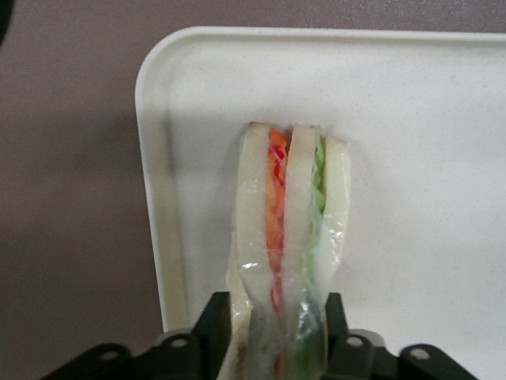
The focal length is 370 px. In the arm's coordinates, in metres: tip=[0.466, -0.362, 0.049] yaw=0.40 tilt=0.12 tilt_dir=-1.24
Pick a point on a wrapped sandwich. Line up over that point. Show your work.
Wrapped sandwich: at (289, 235)
Spot straight below the gripper: (278, 311)
Offset right in the image ~ 0.006 m
Offset up in the image ~ 0.041 m
Image right, in the arm's axes = (cos(yaw), sin(yaw)) = (cos(0.40), sin(0.40)) = (0.921, 0.389)
Image up, in the arm's axes = (-sin(yaw), cos(yaw)) = (-0.389, 0.921)
Move = offset right * image right + offset up * image up = 0.006 * (0.921, 0.389) + 0.041 * (-0.389, 0.921) = (-0.010, 0.040) m
New position = tip + move = (0.466, -0.362) + (-0.010, 0.040) = (0.456, -0.322) m
Distance to move = sqrt((-0.010)**2 + 0.040**2) = 0.041 m
Lined up to begin with (within 0.02 m)? 0.041 >= 0.02, so no
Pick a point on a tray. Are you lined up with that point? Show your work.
Tray: at (475, 198)
Spot straight below the gripper: (278, 311)
Offset right in the image ~ 0.103 m
Offset up in the image ~ 0.036 m
Image right, in the arm's axes = (cos(yaw), sin(yaw)) = (cos(0.40), sin(0.40)) = (0.921, 0.389)
Image up, in the arm's axes = (-sin(yaw), cos(yaw)) = (-0.389, 0.921)
Move = offset right * image right + offset up * image up = 0.103 * (0.921, 0.389) + 0.036 * (-0.389, 0.921) = (0.081, 0.073) m
New position = tip + move = (0.466, -0.362) + (0.081, 0.073) = (0.547, -0.289) m
Distance to move = sqrt(0.081**2 + 0.073**2) = 0.109 m
Lined up (within 0.02 m)? 0.109 >= 0.02, so no
